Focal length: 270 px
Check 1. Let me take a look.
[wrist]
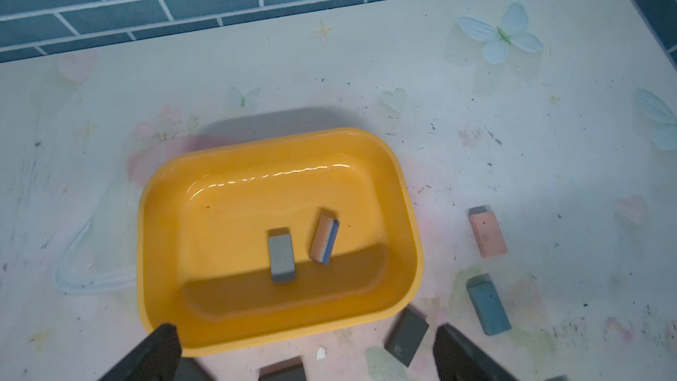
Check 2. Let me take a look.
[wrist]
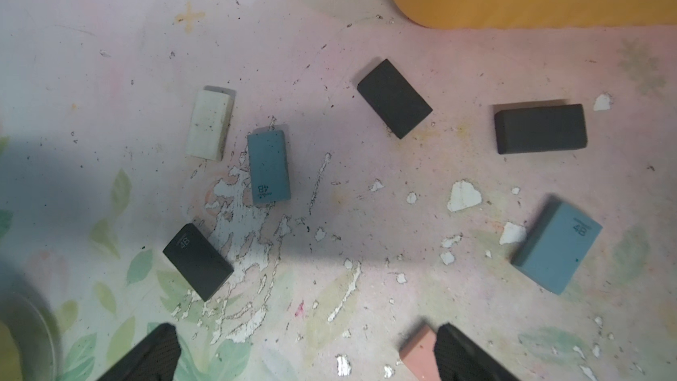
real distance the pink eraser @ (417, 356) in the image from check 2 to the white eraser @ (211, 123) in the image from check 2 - 18.8 centimeters
